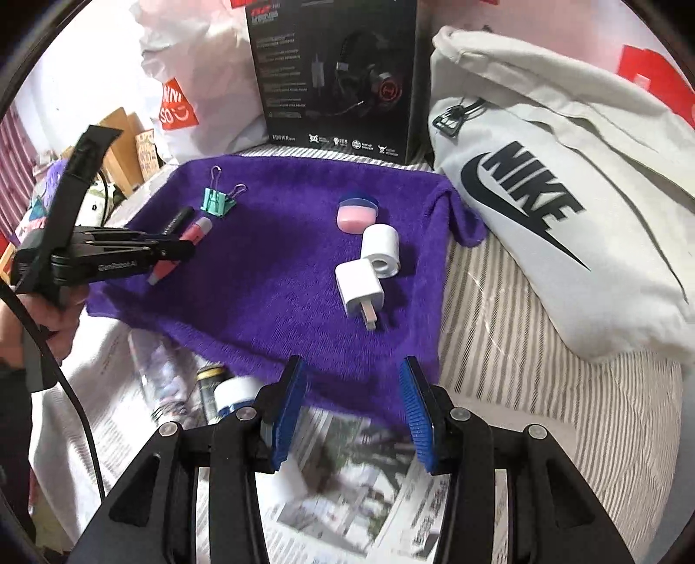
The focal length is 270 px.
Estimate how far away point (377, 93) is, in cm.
23.3
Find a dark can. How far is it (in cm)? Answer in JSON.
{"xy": [208, 382], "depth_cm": 15.7}
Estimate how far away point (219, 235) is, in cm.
23.9
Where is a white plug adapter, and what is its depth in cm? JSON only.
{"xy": [359, 289], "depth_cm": 16.9}
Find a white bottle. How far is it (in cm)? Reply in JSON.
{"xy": [234, 392], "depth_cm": 13.0}
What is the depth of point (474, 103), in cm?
19.2
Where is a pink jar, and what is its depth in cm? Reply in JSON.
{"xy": [356, 213], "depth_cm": 22.0}
